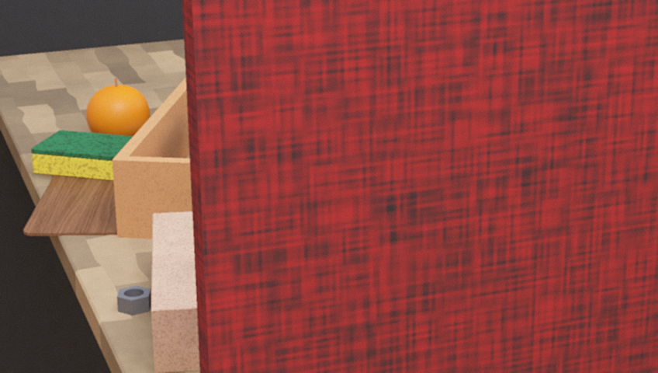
Please tell me the depth of the nut at (134, 300) as seen from the camera.
Options: 2.35 m | 1.14 m
Answer: 1.14 m
From where this photo was taken, how far away is the point at (108, 88)?
Options: 0.66 m | 1.54 m | 1.00 m
Answer: 1.54 m
I need to know: is the sponge at (77, 155) over 0.7 m from the camera?
Options: Yes | No
Answer: Yes
Please give distance of the sponge at (77, 155) from the nut at (134, 300).
Options: 0.56 m | 0.34 m
Answer: 0.34 m
